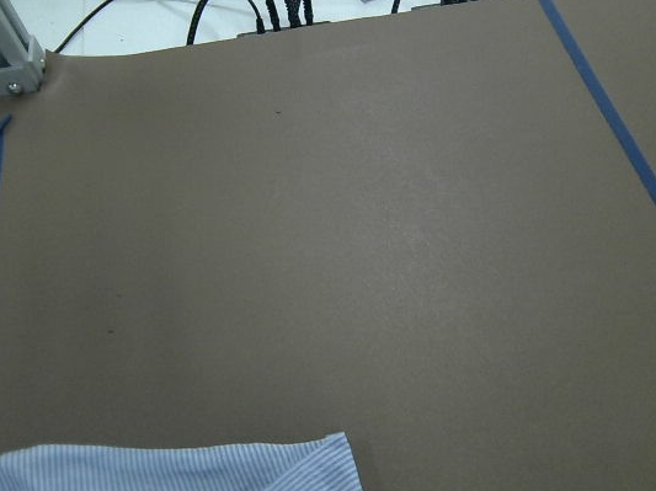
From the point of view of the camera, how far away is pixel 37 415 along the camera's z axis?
28.7 cm

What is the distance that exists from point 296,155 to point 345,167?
3.3 cm

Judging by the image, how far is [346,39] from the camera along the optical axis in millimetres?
418

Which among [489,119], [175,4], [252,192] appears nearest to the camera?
[252,192]

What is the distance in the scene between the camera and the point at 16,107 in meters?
0.389

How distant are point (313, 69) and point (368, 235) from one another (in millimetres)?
143

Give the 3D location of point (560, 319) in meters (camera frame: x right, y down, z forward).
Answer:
(0.124, 0.039, 0.303)

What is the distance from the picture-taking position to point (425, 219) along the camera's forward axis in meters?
0.338

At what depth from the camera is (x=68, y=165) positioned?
0.366m

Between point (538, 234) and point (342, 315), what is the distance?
124 millimetres

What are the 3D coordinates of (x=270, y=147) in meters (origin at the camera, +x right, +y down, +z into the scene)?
(-0.038, -0.064, 0.369)

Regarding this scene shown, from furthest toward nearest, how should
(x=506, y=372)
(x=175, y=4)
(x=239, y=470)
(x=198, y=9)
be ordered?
(x=175, y=4), (x=198, y=9), (x=506, y=372), (x=239, y=470)

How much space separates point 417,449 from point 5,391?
21.0 centimetres

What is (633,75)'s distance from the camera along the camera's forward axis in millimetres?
391

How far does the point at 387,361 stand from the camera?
295mm

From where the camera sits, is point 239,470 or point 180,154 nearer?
point 239,470

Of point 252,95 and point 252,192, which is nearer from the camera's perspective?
point 252,192

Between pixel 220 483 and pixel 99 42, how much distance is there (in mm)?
482

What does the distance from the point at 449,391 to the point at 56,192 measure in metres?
0.263

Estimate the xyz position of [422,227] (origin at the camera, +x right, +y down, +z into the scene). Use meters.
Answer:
(0.056, -0.011, 0.335)

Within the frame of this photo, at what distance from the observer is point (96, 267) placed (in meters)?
0.328

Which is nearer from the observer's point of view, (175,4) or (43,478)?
(43,478)

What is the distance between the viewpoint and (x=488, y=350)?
0.296 metres
